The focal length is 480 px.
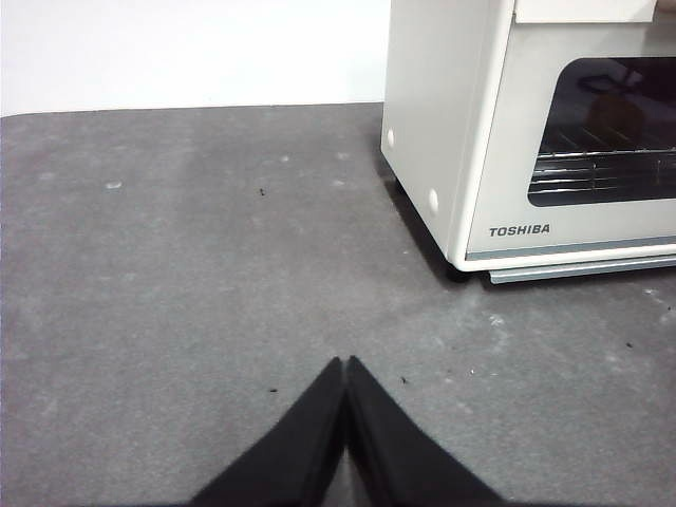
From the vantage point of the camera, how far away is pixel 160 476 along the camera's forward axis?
0.222 meters

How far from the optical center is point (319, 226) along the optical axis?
0.416 m

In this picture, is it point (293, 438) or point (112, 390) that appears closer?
point (293, 438)

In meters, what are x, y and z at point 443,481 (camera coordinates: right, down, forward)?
(0.014, 0.032, 0.068)

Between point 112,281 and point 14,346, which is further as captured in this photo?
point 112,281

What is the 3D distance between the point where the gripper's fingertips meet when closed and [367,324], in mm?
190

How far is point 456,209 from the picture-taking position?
0.304 m

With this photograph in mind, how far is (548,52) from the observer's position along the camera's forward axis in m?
0.244

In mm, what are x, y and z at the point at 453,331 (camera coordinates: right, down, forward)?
(69, 49, 308)

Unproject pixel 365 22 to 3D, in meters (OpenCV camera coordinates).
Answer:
(0.027, -0.318, 0.661)

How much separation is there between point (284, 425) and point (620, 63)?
0.271 metres

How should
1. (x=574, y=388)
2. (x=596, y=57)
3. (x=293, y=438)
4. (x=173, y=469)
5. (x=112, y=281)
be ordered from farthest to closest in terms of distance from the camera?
(x=112, y=281) > (x=574, y=388) > (x=596, y=57) > (x=173, y=469) > (x=293, y=438)

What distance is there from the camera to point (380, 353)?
29.1cm

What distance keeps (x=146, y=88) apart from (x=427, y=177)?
487 mm

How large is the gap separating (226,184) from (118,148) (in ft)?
0.545

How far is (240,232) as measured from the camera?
40.5 cm

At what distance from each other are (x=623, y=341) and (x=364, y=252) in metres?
0.186

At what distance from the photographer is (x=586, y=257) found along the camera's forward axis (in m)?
0.328

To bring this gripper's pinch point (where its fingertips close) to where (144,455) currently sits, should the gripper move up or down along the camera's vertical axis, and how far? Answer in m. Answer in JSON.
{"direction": "down", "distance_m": 0.067}

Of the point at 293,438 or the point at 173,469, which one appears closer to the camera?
the point at 293,438

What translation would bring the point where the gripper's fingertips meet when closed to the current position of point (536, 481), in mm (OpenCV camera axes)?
(87, 76, 101)

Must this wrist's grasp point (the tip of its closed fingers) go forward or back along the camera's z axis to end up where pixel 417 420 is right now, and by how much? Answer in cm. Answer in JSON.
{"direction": "forward", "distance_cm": 12.7}

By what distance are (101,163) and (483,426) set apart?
0.467 m

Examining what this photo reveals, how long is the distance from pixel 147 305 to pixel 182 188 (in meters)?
0.181

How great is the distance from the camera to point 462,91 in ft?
0.912

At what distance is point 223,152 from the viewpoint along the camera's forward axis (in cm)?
55.1

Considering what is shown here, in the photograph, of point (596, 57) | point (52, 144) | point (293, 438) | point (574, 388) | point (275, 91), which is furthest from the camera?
point (275, 91)
